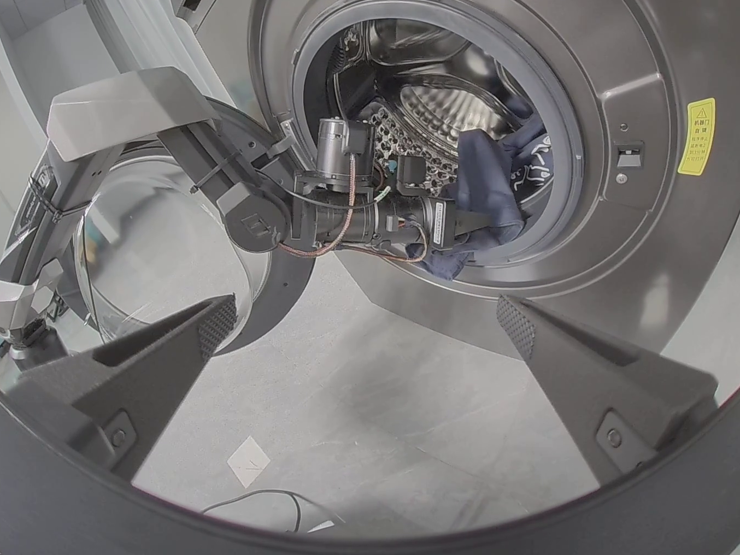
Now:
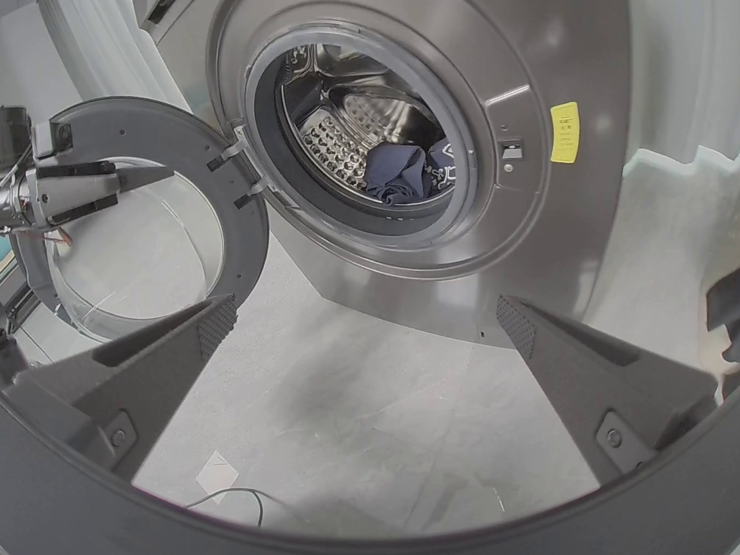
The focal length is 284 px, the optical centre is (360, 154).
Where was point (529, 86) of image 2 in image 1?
[661, 74]
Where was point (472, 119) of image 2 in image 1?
[583, 116]
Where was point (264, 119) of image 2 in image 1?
[315, 112]
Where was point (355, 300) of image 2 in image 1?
[409, 310]
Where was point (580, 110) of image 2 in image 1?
[717, 109]
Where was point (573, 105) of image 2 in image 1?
[711, 103]
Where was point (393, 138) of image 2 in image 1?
[453, 133]
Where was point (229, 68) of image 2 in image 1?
[275, 54]
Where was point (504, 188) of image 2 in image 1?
[610, 201]
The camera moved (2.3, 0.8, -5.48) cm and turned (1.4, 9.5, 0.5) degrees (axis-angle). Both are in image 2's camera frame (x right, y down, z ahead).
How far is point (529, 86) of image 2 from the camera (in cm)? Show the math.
Same point in image 1: (661, 74)
Lens distortion: too large to triangulate
Depth by eye ≈ 19.4 cm
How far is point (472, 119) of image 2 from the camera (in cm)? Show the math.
Same point in image 1: (583, 116)
Lens distortion: too large to triangulate
Depth by eye ≈ 24.1 cm
